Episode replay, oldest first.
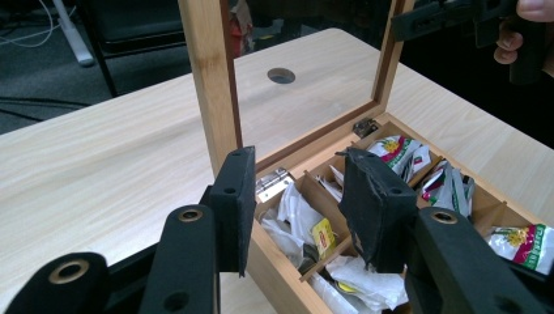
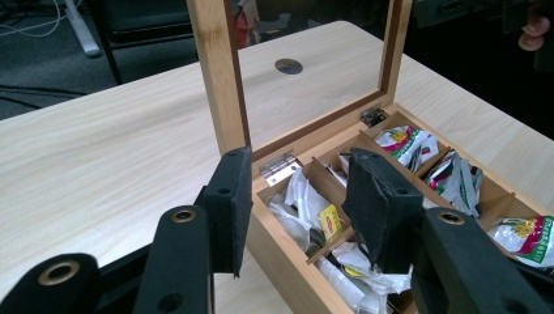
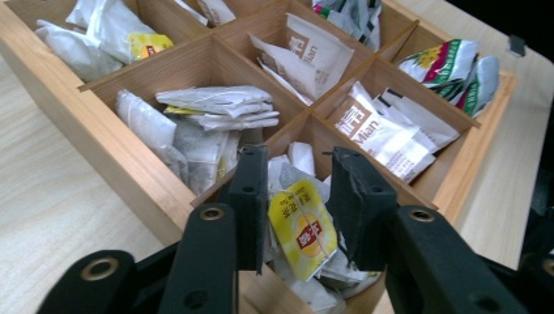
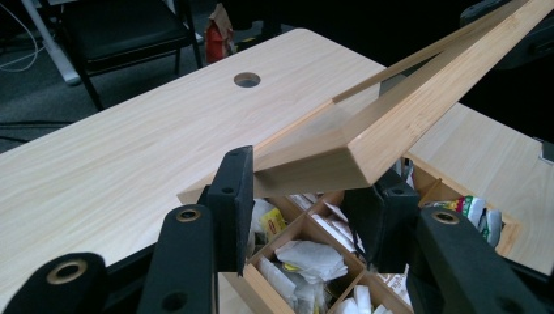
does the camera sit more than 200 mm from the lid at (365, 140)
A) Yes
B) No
B)
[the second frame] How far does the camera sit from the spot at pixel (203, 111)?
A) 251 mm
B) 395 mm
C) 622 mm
B)
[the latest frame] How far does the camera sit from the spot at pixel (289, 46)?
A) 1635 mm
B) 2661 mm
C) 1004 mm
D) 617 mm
D)
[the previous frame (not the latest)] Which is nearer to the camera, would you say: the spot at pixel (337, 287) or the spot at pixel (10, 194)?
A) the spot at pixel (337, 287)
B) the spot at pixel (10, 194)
A)
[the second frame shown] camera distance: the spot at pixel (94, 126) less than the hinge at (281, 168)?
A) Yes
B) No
B)
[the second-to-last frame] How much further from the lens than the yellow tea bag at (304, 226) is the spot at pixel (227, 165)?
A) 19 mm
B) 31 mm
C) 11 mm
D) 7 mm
B)
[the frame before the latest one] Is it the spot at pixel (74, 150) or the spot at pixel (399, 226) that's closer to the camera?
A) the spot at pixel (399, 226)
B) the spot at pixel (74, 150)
A)
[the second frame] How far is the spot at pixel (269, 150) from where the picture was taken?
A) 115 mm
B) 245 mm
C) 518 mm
B)
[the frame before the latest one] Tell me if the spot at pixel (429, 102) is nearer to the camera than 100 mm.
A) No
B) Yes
A)
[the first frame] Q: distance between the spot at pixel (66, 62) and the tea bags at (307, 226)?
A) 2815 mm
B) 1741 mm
B)
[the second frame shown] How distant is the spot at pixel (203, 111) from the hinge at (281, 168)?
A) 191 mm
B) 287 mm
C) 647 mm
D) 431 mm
A)
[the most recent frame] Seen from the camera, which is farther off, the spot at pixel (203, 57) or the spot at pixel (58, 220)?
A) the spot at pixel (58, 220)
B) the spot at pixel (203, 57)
B)
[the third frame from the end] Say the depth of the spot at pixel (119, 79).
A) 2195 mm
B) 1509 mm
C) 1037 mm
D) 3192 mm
C)
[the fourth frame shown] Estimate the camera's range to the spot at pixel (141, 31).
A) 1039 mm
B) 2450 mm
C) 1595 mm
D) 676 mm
A)
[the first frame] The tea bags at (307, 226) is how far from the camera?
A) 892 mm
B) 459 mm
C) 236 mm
C)
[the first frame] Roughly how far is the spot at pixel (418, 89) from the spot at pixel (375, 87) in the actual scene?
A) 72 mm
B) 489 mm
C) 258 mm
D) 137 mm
C)
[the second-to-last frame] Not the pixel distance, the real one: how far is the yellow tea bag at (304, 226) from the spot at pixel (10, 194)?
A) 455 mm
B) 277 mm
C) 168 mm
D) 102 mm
C)
